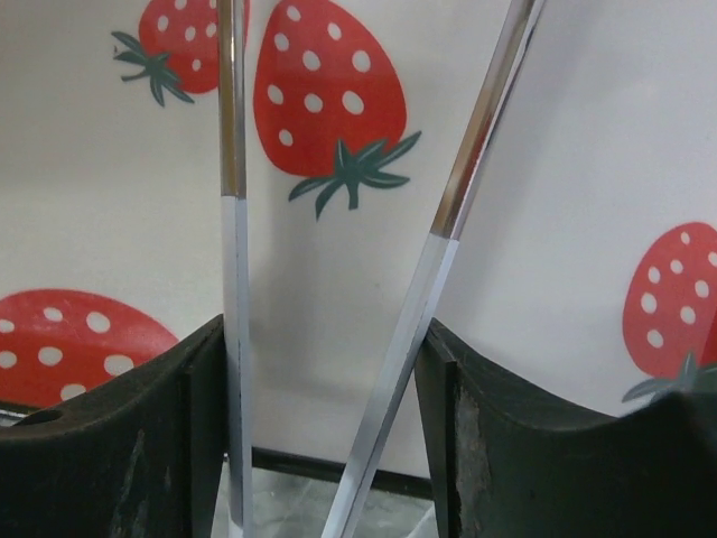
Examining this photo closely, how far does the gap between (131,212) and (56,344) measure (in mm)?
51

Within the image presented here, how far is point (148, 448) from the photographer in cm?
7.8

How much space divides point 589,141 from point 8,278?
19.0cm

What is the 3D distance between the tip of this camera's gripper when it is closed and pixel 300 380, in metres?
0.024

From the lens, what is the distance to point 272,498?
0.169 m

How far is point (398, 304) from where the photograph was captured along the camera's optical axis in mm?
157

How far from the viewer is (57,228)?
15.1 cm

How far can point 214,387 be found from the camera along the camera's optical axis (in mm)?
116

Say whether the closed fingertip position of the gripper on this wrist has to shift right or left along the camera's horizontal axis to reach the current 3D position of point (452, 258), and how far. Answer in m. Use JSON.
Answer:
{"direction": "right", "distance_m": 0.039}

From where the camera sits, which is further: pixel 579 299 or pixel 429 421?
pixel 579 299

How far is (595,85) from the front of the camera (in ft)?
0.490

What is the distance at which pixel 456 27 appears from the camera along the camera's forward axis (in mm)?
146

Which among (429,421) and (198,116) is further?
(198,116)

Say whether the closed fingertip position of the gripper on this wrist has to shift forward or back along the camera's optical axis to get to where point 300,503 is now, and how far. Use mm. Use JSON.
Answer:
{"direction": "forward", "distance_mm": 20}

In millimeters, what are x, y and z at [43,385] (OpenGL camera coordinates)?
(-103, -38, -155)

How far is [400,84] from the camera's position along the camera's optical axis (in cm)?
14.8

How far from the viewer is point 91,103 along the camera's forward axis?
14.6 centimetres

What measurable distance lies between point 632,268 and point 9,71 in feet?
0.670

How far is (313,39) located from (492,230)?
3.16 inches

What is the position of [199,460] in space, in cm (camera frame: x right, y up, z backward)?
(-3.4, -4.1, -10.3)

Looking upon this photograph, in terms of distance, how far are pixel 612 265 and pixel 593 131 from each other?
0.042 meters

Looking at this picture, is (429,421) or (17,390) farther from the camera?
(17,390)

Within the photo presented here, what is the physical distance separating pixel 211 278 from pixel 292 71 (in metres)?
0.069

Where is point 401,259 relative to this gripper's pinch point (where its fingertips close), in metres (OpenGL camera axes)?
(0.023, 0.021, -0.006)

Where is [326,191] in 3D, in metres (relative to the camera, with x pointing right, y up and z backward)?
(-0.010, 0.024, -0.152)
